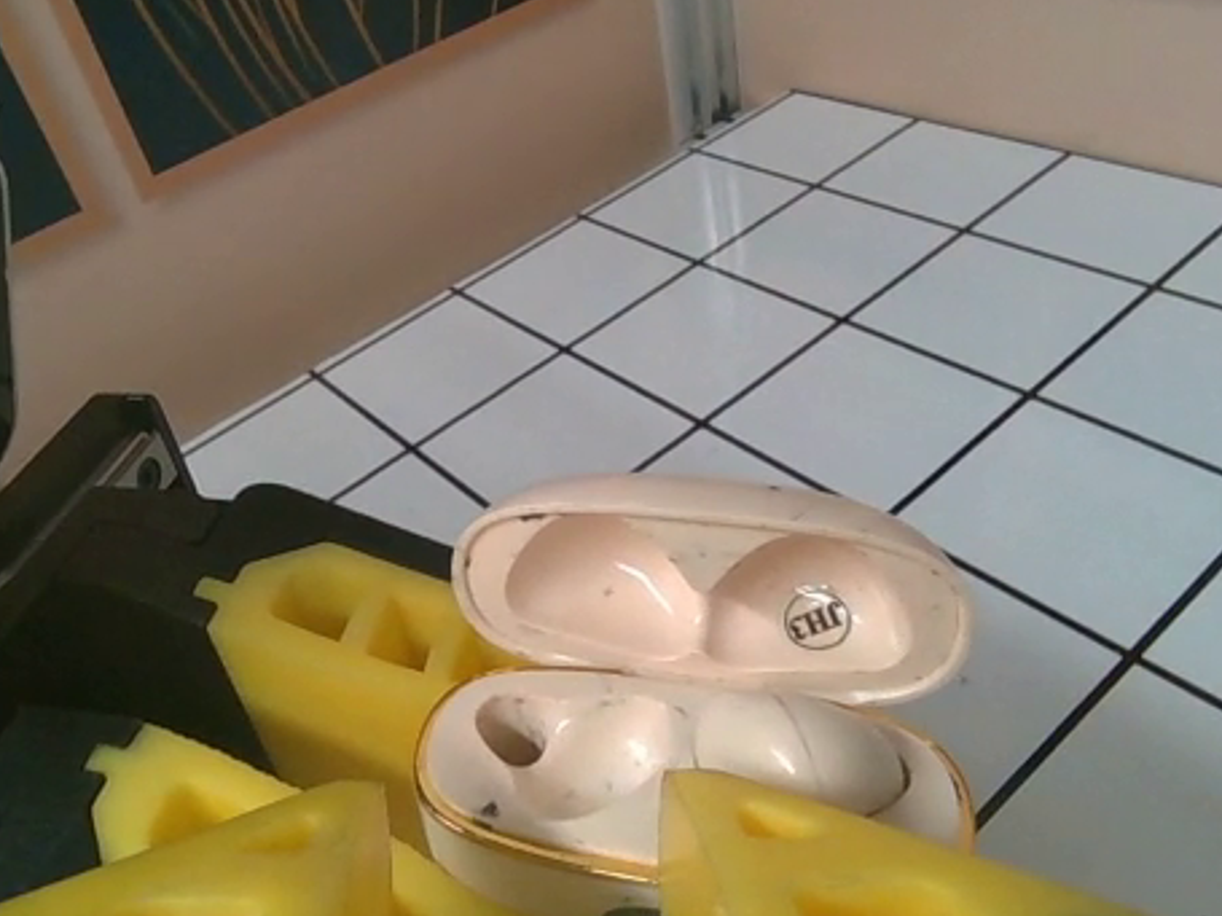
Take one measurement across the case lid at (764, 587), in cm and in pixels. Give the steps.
Real size: about 5.2 cm
Edges: (458, 550), (967, 613)
Apparent size = sqrt((967 - 458)^2 + (613 - 550)^2) = 513 px
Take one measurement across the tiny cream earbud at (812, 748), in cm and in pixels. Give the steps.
Real size: about 2.0 cm
Edges: (699, 715), (905, 776)
Apparent size = sqrt((905 - 699)^2 + (776 - 715)^2) = 215 px
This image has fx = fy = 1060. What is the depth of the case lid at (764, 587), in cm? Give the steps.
Distance = focal length * real size / apparent size = 1060 * 5.2 / 513 = 10.7 cm
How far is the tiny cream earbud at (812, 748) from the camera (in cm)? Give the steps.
Distance = focal length * real size / apparent size = 1060 * 2.0 / 215 = 9.9 cm
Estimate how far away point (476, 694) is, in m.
0.111
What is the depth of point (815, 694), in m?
0.110
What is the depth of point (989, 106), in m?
0.628
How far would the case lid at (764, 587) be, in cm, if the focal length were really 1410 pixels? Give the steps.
Distance = focal length * real size / apparent size = 1410 * 5.2 / 513 = 14.3 cm
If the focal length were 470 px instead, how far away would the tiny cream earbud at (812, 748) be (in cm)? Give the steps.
Distance = focal length * real size / apparent size = 470 * 2.0 / 215 = 4.4 cm
